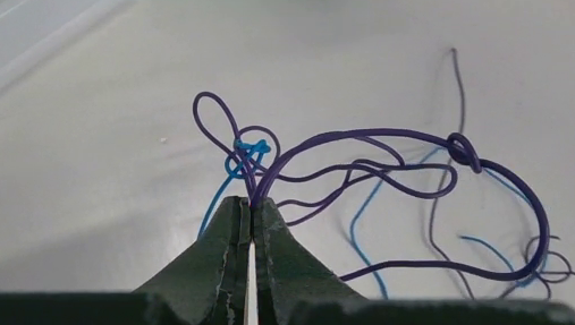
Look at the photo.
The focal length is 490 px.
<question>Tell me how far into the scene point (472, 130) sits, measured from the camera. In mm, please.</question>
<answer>roughly 333 millimeters</answer>
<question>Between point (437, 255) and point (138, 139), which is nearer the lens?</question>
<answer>point (138, 139)</answer>
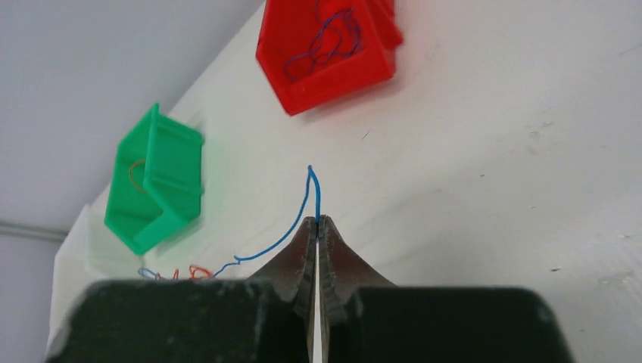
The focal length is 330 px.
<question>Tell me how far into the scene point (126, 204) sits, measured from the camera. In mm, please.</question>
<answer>roughly 470 millimeters</answer>
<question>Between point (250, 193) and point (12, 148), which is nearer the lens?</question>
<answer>point (250, 193)</answer>
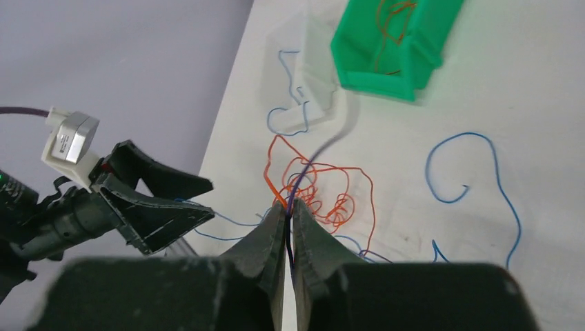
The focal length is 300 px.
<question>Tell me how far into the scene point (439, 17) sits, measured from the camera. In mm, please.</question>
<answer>roughly 329 millimeters</answer>
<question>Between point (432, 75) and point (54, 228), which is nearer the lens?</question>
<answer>point (54, 228)</answer>
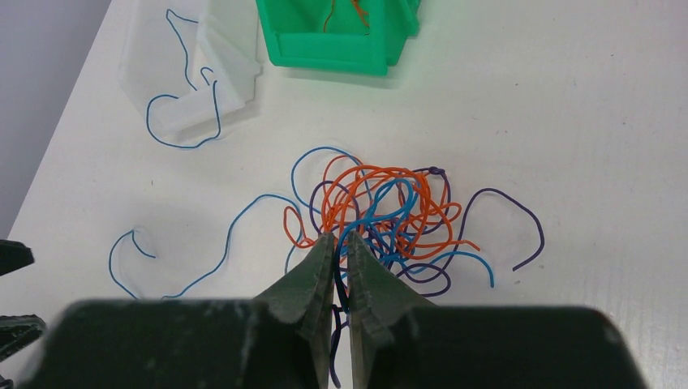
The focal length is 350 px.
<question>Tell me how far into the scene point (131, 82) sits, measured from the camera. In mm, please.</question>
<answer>roughly 343 millimeters</answer>
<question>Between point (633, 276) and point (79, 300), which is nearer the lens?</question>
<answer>point (633, 276)</answer>
